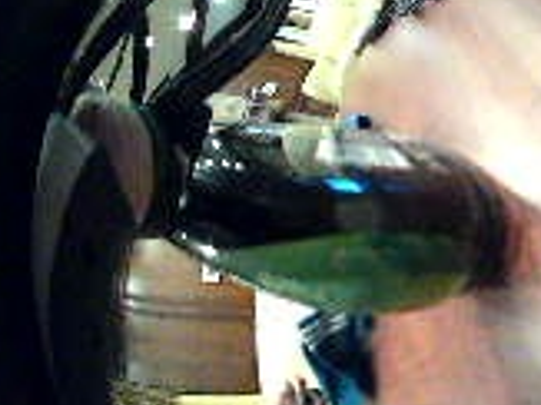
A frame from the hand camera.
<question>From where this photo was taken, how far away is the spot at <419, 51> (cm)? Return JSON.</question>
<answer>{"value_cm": 19.2}</answer>
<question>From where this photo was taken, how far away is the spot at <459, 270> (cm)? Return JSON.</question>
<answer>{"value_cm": 5.9}</answer>
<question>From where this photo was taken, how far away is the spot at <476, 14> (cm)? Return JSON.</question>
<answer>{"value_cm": 10.4}</answer>
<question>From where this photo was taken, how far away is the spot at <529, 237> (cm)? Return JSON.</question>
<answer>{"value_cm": 5.1}</answer>
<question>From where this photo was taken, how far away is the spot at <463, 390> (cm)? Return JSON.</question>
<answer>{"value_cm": 7.3}</answer>
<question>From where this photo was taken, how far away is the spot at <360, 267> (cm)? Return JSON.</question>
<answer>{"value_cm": 6.2}</answer>
